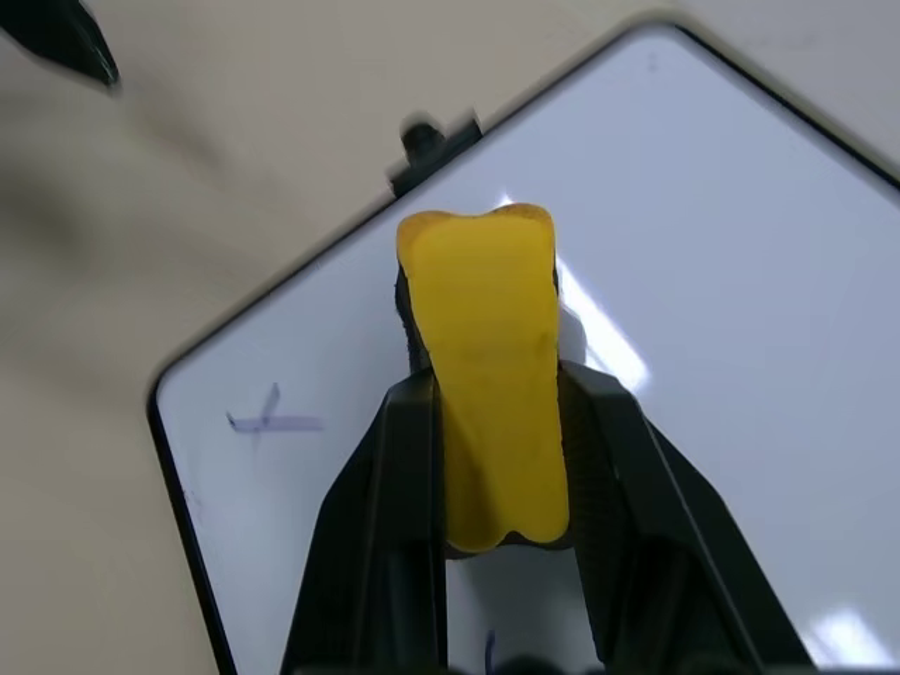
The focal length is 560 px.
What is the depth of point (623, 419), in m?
0.075
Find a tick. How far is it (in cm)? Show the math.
Position in the image: (270, 418)
Opposite edges: (273, 384), (275, 432)
Size in pixels = √((275 − 273)² + (432 − 384)²) = 48 px
Actual size ≈ 1.4 cm
Depth = focal length × actual size / size in pixels = 560 × 1.4 / 48 = 16.3 cm
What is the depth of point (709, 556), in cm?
6.1
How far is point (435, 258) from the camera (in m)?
0.101
